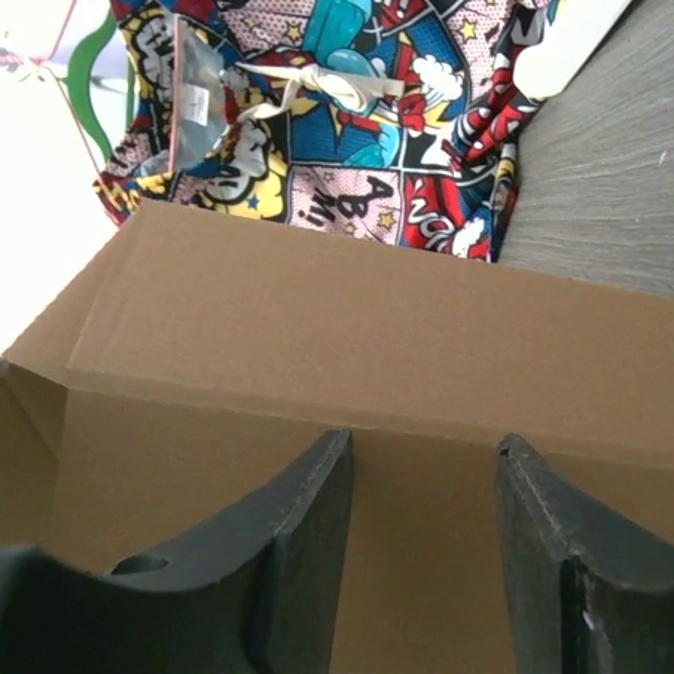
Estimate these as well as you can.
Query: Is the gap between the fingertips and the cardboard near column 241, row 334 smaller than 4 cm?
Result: no
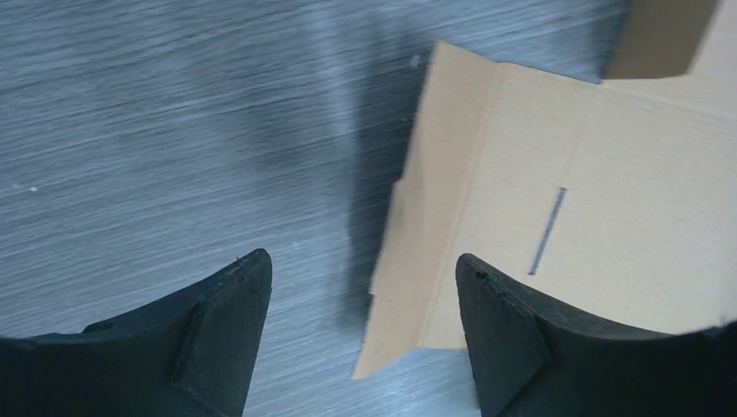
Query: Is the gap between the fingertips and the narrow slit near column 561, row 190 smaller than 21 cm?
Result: yes
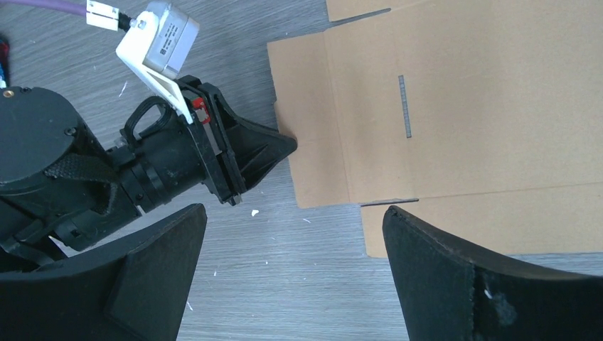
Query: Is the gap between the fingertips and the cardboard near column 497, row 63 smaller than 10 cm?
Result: no
